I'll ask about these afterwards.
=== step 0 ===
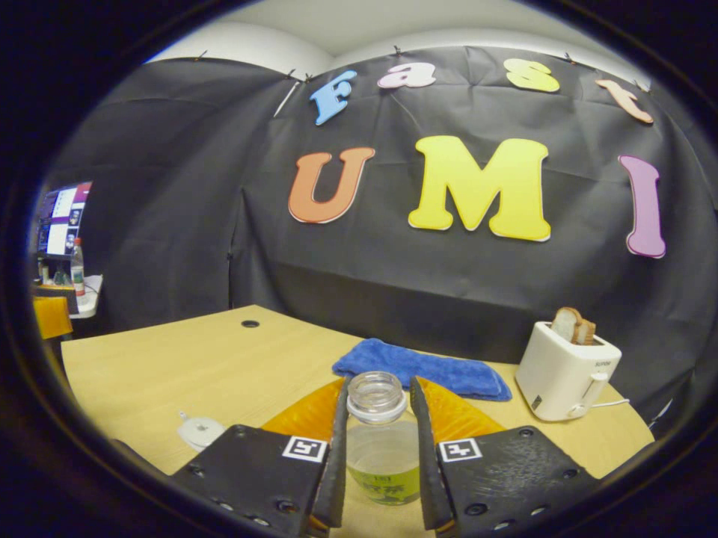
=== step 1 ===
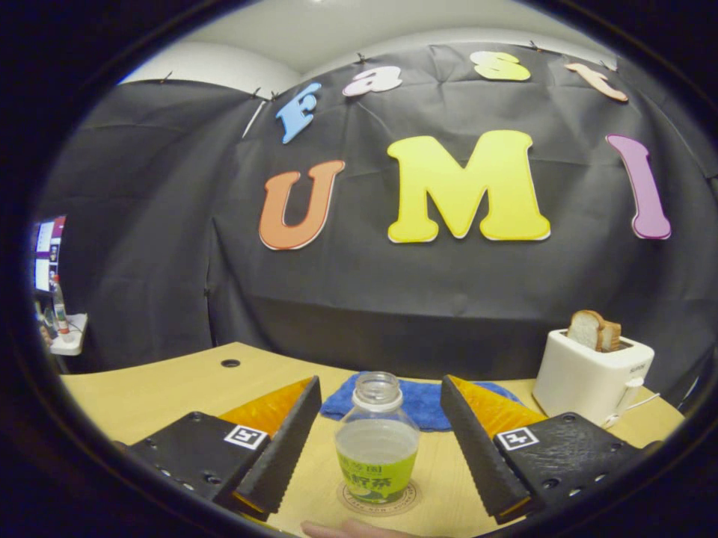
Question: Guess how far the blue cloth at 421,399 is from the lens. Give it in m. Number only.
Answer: 0.375

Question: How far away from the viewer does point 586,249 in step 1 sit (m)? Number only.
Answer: 0.313

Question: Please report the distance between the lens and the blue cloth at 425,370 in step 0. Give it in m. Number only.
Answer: 0.458

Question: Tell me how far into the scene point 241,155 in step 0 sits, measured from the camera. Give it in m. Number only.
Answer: 0.959

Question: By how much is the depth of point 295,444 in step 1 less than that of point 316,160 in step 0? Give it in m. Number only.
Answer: 0.732

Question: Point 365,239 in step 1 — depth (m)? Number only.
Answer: 0.591

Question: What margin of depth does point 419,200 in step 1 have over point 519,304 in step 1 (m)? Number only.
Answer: 0.129

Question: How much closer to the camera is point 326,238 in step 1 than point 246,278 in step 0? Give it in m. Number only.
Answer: 0.329

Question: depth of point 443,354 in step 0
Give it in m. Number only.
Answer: 0.576

